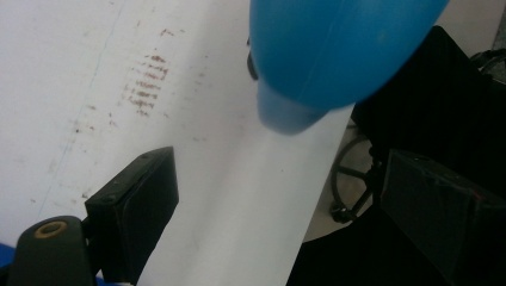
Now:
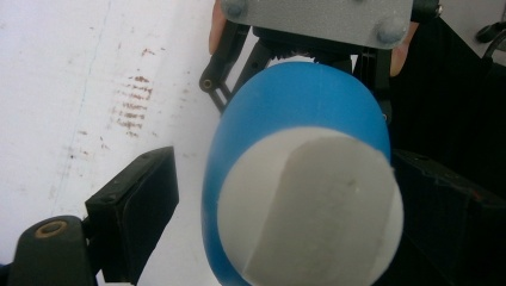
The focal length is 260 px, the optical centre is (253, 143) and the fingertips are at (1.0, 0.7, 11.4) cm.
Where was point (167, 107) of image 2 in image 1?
[181, 89]
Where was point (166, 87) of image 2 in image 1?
[182, 69]
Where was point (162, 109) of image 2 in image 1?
[176, 90]
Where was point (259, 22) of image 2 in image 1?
out of view
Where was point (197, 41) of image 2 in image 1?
[218, 26]
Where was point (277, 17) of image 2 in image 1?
out of view
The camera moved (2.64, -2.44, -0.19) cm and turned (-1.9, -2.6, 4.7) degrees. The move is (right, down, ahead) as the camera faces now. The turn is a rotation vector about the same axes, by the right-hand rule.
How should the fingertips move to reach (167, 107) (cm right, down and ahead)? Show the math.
Match in image 1: (181, 89)
Lens distortion: small
Corrected for the turn = (181, 89) rotated by (1.9, 2.6, -4.7) degrees = (189, 86)
Parallax in x = 189 - 167 = 22 px
Pixels from centre = 189 - 253 = -64 px
Depth = (focal length * move right - pixels from centre * move ahead) / parallax = (260 * 2.64 - (-64) * (-0.19)) / 22 = (686.4 - 12.16) / 22 = 674.24 / 22 = 30.6 cm
Right of the camera = (x - centre x) * depth / focal length = (167 - 253) * 30.6 / 260 = -10.1 cm
Down from the camera = (y - centre y) * depth / focal length = (107 - 143) * 30.6 / 260 = -4.2 cm
From the fingertips = (right, down, depth) - fingertips = (-10.1, -4.2, 30.6) - (1.0, 0.7, 11.4) = (-11.1, -4.9, 19.2) cm
Between the fingers? no
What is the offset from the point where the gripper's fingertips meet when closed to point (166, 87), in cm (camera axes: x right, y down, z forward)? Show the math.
Match in image 1: (182, 69)
Lens distortion: small
Corrected for the turn = (182, 69) rotated by (1.9, 2.6, -4.7) degrees = (188, 66)
Parallax in x = 188 - 166 = 22 px
Pixels from centre = 188 - 253 = -65 px
Depth = (focal length * move right - pixels from centre * move ahead) / parallax = (260 * 2.64 - (-65) * (-0.19)) / 22 = (686.4 - 12.35) / 22 = 674.05 / 22 = 30.6 cm
Right of the camera = (x - centre x) * depth / focal length = (166 - 253) * 30.6 / 260 = -10.2 cm
Down from the camera = (y - centre y) * depth / focal length = (87 - 143) * 30.6 / 260 = -6.6 cm
From the fingertips = (right, down, depth) - fingertips = (-10.2, -6.6, 30.6) - (1.0, 0.7, 11.4) = (-11.2, -7.3, 19.2) cm
Between the fingers? no
